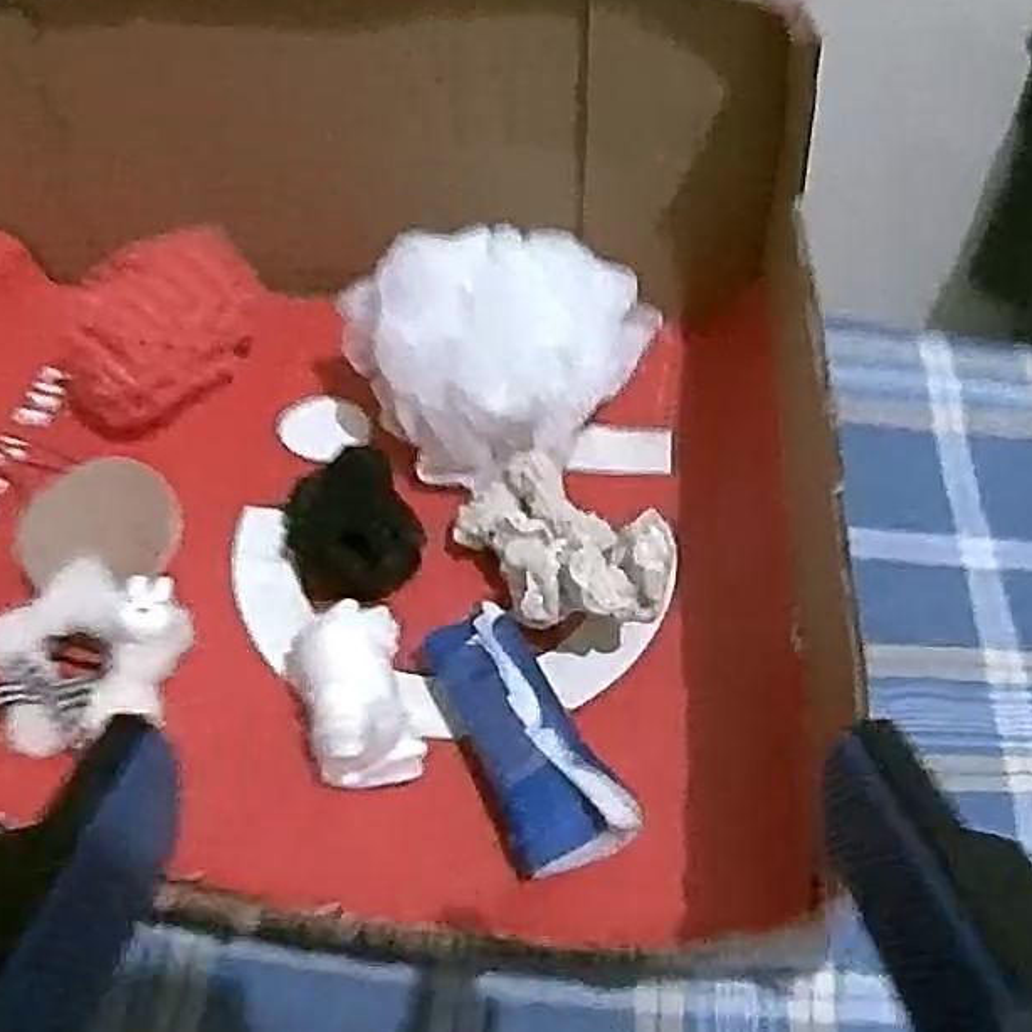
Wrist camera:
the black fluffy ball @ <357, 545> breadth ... 3.8 centimetres
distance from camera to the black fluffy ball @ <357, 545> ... 29.7 centimetres
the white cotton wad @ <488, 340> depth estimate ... 31.3 centimetres
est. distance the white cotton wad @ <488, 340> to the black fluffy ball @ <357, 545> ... 7.3 centimetres
